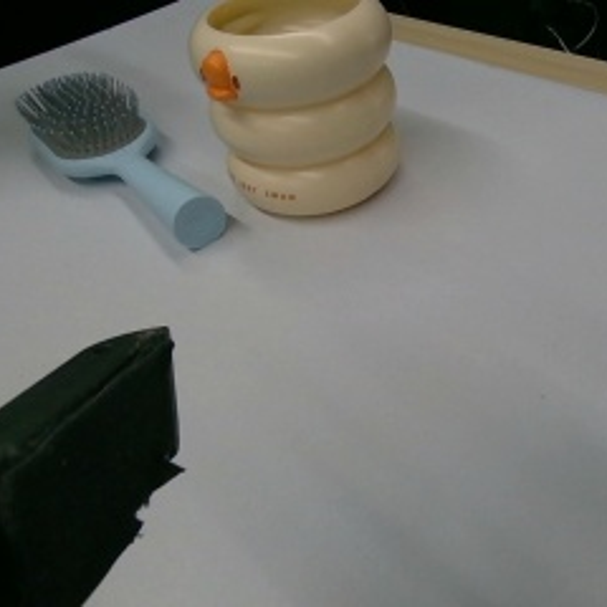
Operator: Which side edge of the image does the hairbrush fail to be nearer to than the handle, left or right?
Robot: right
Operator: If the photo were rotated 180 degrees, which side of the handle would the hairbrush be on, left or right?
Robot: right
